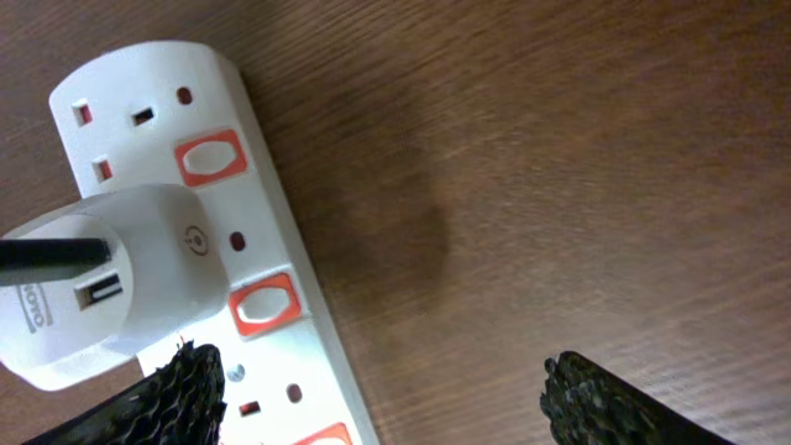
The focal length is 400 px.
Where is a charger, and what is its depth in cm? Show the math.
Pixel: (80, 320)
Opposite edges: (70, 205), (131, 358)
Apparent size = sqrt((131 - 70)**2 + (358 - 205)**2) = 165 px
Real size ~ 4.6 cm
Distance = focal length * real size / apparent size = 400 * 4.6 / 165 = 11.2 cm
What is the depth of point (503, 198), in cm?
15.0
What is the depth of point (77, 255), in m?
0.10
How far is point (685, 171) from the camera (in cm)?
14.0
